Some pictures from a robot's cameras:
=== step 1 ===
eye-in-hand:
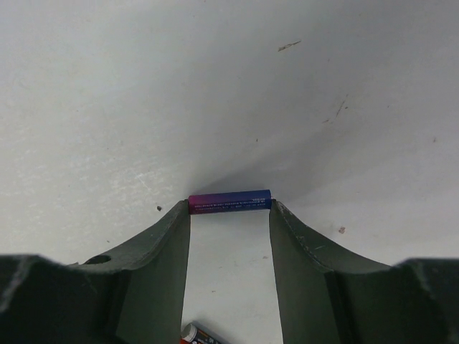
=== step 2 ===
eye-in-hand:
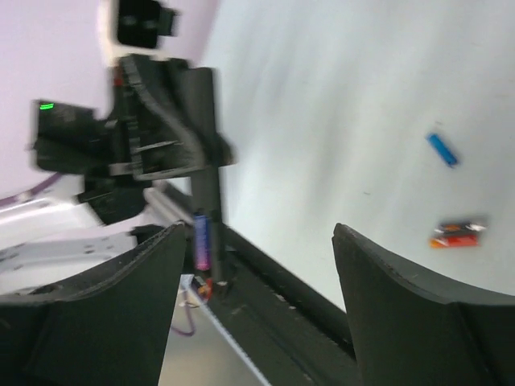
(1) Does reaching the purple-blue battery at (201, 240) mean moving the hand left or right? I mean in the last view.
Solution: Looks like left.
